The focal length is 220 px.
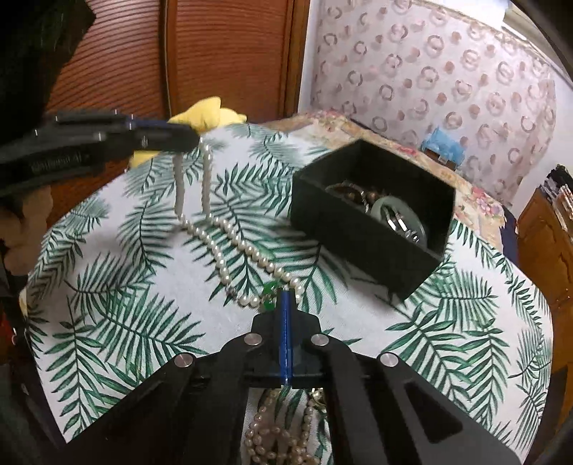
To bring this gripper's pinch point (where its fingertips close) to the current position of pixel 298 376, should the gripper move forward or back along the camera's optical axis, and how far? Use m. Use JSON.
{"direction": "back", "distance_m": 0.063}

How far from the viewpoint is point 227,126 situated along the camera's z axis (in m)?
0.378

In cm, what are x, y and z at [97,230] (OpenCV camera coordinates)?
(-22.4, -1.4, 19.2)

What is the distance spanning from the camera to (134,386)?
0.337 feet

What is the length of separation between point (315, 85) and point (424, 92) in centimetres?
108.6

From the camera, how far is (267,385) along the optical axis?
0.221 ft

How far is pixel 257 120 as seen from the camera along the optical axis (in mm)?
1113

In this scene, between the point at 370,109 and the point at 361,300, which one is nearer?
the point at 361,300

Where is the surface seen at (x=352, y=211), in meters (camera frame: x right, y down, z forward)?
(0.047, -0.021, 0.149)

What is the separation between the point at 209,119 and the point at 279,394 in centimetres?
66.8

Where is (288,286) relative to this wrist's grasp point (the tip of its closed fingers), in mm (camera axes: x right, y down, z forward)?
(1, -2, 38)

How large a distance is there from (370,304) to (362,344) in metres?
0.034

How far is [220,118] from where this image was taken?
0.580 metres

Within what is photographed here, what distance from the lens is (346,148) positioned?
0.704ft

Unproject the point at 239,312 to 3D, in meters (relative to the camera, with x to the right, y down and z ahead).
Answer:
(-0.033, 0.052, 0.152)

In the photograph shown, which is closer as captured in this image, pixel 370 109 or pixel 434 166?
pixel 434 166

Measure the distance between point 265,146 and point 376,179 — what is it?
0.584 ft

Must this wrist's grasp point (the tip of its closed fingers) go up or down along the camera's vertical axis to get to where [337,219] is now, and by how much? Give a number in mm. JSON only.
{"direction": "up", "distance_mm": 53}

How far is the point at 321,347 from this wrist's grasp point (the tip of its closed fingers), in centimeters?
5.6

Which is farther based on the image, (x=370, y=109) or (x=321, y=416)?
(x=370, y=109)

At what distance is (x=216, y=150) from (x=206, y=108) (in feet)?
1.232

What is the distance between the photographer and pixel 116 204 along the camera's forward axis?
22.2 centimetres

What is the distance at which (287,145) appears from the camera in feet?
1.076

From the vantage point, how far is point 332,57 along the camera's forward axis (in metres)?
1.514

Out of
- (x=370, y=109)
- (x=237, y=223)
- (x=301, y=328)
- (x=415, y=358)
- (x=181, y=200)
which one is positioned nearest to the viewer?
(x=301, y=328)

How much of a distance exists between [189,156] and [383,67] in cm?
197.7

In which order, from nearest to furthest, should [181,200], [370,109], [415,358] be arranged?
1. [415,358]
2. [181,200]
3. [370,109]
